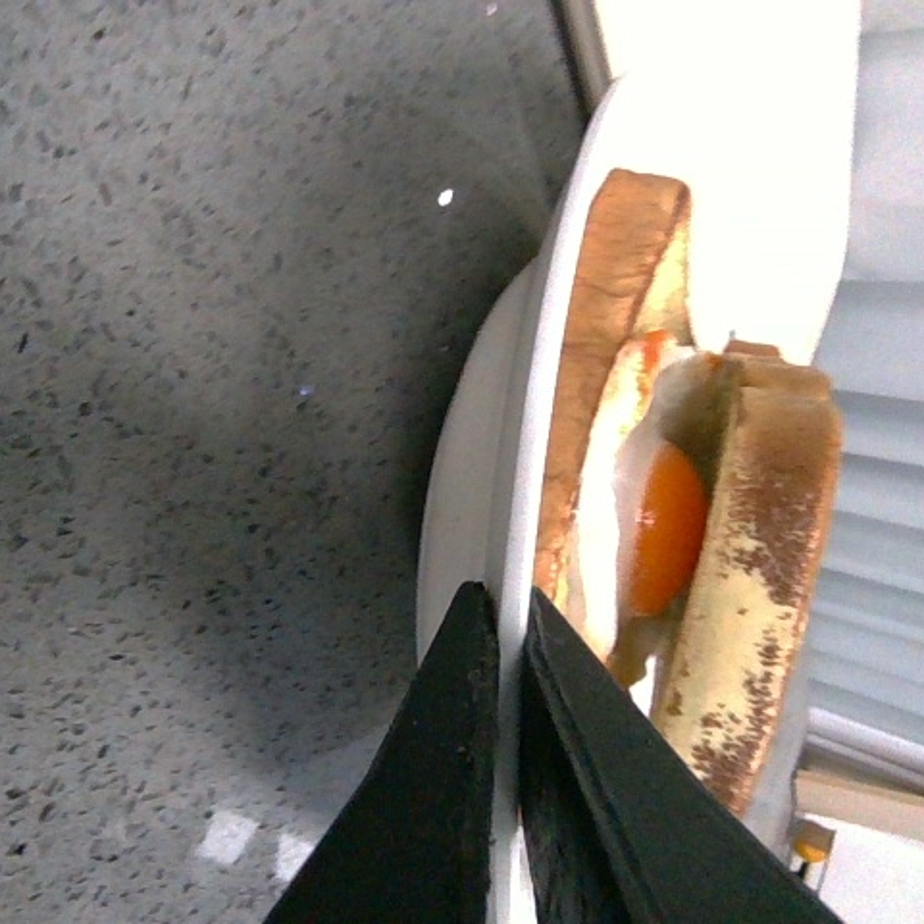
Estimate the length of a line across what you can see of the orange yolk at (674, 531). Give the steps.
Actual span ≈ 1.3 cm
Edges: (636, 525), (702, 537)
Apparent span = √((702 - 636)² + (537 - 525)²) = 67 px
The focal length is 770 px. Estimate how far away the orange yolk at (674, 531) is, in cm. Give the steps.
Depth = focal length · actual span / apparent span = 770 · 1.3 / 67 = 14.9 cm
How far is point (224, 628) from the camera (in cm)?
14.2
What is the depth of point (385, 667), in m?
0.185
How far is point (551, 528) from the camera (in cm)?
12.7
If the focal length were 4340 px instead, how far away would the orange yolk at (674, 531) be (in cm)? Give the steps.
Depth = focal length · actual span / apparent span = 4340 · 1.3 / 67 = 84.2 cm
